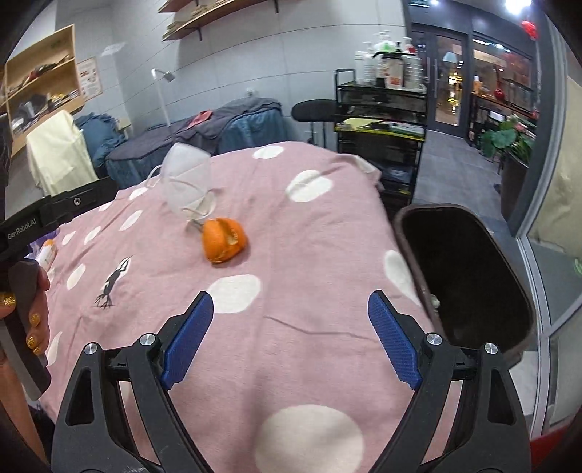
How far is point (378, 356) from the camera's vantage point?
5.39 inches

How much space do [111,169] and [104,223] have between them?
1564 mm

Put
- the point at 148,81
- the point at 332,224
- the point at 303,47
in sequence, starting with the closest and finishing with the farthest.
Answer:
the point at 332,224
the point at 303,47
the point at 148,81

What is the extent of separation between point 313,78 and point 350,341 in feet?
4.575

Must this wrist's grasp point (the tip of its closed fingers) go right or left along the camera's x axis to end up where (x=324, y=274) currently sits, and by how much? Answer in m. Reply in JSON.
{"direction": "right", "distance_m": 0.029}

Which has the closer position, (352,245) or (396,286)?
(396,286)

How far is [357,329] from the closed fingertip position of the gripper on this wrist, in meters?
0.064

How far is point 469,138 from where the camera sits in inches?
108.90

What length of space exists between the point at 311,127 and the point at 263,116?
282 millimetres

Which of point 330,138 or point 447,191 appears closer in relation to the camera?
point 330,138

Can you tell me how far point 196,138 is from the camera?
0.860 m

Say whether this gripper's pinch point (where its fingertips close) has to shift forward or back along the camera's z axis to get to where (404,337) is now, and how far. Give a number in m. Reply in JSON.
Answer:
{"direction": "back", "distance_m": 0.056}

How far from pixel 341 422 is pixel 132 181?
1835mm

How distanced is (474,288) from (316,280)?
36.5 cm

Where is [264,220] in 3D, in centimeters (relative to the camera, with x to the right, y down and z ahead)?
(-3.9, -2.1, 31.5)

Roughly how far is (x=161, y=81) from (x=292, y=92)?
142.3cm

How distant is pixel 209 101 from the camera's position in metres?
1.488

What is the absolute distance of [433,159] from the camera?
2.266m

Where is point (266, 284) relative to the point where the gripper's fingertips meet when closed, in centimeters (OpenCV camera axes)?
(-2.8, 1.6, 10.8)

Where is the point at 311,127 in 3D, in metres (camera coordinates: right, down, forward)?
(0.109, -0.609, 1.157)

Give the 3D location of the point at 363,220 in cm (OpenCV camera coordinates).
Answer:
(8.6, -1.8, 26.0)

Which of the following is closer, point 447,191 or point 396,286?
point 396,286

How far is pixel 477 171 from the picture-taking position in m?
2.010

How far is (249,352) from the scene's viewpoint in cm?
15.5

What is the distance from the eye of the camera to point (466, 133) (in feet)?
9.366

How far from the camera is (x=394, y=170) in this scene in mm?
801

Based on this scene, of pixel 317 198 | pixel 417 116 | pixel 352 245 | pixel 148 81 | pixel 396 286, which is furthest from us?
pixel 148 81
